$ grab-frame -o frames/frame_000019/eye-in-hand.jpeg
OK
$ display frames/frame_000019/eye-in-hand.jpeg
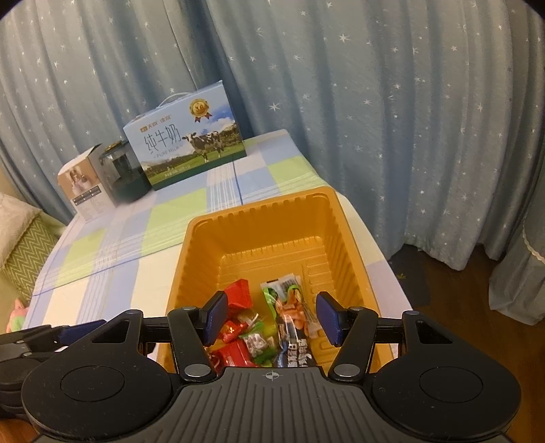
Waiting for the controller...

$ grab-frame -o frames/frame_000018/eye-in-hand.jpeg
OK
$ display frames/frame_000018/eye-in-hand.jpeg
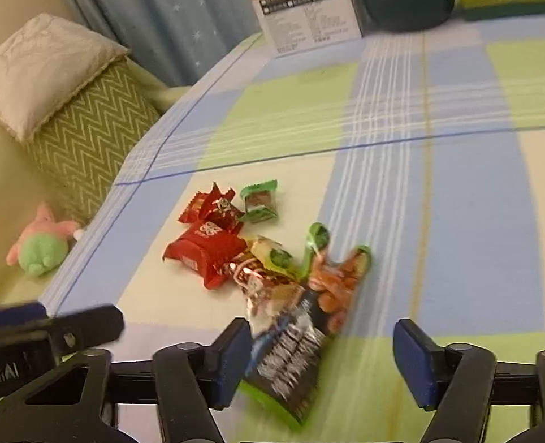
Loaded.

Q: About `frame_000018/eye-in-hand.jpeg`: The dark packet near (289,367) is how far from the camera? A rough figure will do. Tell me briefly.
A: About 0.20 m from the camera.
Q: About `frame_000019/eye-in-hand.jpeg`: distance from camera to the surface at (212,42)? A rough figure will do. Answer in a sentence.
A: I'd estimate 0.63 m.
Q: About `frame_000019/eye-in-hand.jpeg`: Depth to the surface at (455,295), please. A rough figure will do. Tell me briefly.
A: Estimated at 0.95 m.
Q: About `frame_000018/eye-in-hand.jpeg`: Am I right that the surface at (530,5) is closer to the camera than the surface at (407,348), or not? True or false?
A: False
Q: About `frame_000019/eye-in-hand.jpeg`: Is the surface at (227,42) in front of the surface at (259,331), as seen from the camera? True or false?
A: False
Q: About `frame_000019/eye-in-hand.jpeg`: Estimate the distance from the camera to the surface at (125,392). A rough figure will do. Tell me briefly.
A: 0.04 m or so.
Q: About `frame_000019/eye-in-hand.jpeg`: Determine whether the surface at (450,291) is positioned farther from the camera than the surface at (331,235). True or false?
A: True
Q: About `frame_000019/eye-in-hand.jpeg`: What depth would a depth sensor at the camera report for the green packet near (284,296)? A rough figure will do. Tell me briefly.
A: About 0.29 m from the camera.
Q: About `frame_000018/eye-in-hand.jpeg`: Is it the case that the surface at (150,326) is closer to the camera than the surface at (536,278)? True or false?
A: False
